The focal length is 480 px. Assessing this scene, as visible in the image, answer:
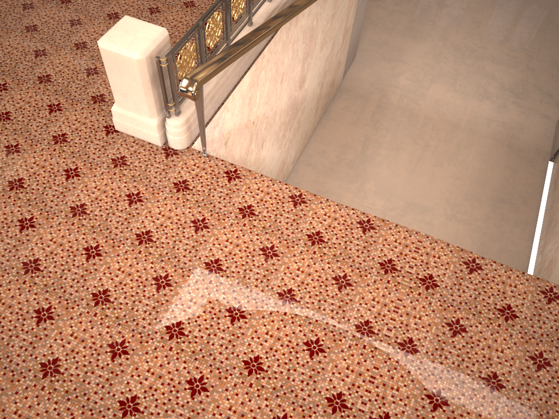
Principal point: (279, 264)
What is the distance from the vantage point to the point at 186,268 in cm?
339

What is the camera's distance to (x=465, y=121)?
28.5 ft

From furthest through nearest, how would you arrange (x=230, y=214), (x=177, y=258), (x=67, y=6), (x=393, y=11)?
(x=393, y=11)
(x=67, y=6)
(x=230, y=214)
(x=177, y=258)

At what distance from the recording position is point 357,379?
304cm

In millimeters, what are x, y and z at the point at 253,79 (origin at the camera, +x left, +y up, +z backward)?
(254, 1814, -4719)

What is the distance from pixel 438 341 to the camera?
3.21 metres

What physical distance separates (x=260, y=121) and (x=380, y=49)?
17.9 feet

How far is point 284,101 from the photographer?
597 centimetres

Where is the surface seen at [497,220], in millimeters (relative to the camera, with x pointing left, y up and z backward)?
(-3417, 700, -7554)

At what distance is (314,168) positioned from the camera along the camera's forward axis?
7.91 m

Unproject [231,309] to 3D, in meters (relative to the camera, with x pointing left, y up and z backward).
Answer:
(0.32, -0.30, -3.25)

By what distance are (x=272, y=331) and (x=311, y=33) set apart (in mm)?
4345

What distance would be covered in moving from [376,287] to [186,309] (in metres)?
1.33

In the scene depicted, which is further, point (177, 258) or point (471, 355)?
point (177, 258)

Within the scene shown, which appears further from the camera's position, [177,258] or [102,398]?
[177,258]

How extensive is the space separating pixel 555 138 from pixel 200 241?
7588 millimetres

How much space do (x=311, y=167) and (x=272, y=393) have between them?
218 inches

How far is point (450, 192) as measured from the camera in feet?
25.6

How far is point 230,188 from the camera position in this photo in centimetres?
378

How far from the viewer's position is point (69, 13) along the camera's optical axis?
15.8 feet

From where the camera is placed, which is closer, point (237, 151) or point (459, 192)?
point (237, 151)

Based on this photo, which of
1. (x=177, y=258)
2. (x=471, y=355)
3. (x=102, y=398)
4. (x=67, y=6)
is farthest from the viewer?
(x=67, y=6)

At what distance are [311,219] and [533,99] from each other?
761cm
